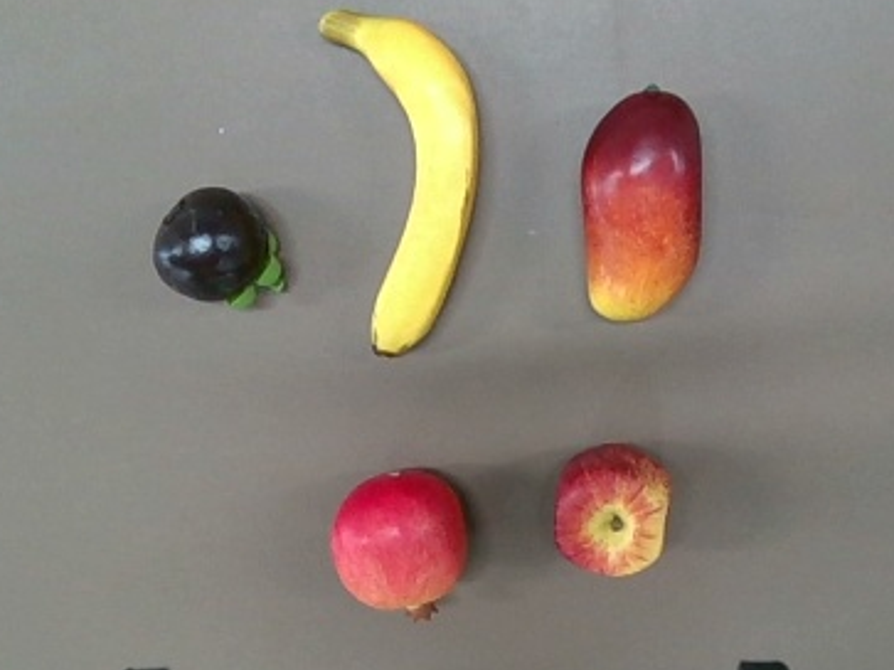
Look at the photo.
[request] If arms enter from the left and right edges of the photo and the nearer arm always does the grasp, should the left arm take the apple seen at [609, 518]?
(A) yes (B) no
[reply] B
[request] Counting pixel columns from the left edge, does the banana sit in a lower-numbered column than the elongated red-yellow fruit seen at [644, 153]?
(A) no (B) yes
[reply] B
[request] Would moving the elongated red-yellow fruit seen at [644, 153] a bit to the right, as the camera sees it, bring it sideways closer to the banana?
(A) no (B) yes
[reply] A
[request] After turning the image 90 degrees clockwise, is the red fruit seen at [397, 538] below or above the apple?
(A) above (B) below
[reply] A
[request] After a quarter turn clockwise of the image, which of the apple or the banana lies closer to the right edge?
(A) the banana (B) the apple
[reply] A
